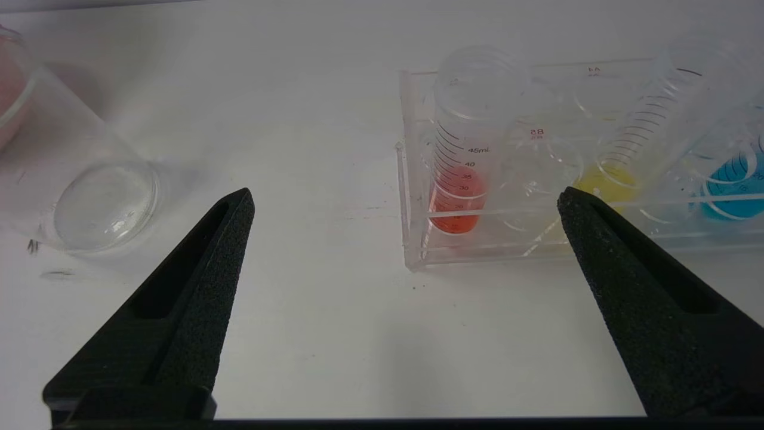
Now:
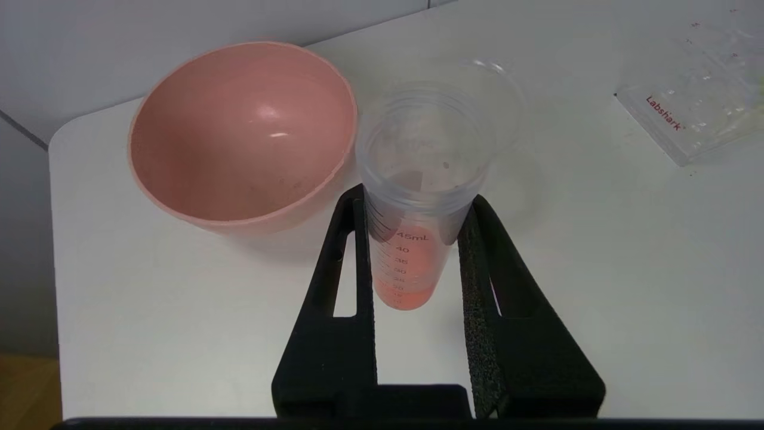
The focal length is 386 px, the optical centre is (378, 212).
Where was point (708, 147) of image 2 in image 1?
[467, 262]
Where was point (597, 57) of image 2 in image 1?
[413, 101]
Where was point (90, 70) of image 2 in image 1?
out of view
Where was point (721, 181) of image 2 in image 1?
[451, 314]
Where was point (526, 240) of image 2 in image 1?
hidden
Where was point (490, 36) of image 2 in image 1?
[308, 45]
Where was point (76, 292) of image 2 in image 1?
out of view
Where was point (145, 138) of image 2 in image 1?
out of view
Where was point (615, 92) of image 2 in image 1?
[401, 151]
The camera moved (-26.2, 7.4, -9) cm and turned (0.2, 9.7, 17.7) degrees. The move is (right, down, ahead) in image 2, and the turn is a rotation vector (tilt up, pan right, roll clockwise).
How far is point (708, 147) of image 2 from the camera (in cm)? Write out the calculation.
Same point in image 1: (467, 262)
Lens distortion: small
With the camera's turn undone = (467, 262) rotated by (-0.2, -9.7, -17.7) degrees = (412, 243)
Parallax in x = 412 - 708 = -296 px
Pixels from centre = 412 - 378 = 34 px
Depth = (focal length × move right - pixels from centre × move ahead) / parallax = (386 × (-26.2) - 34 × (-9)) / (-296) = (-10113.2 - (-306)) / (-296) = -9807.2 / (-296) = 33.1 cm
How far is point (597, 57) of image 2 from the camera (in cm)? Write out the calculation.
Same point in image 1: (413, 101)
Lens distortion: small
With the camera's turn undone = (413, 101) rotated by (-0.2, -9.7, -17.7) degrees = (313, 106)
Parallax in x = 313 - 597 = -284 px
Pixels from centre = 313 - 378 = -65 px
Depth = (focal length × move right - pixels from centre × move ahead) / parallax = (386 × (-26.2) - (-65) × (-9)) / (-284) = (-10113.2 - 585) / (-284) = -10698.2 / (-284) = 37.7 cm
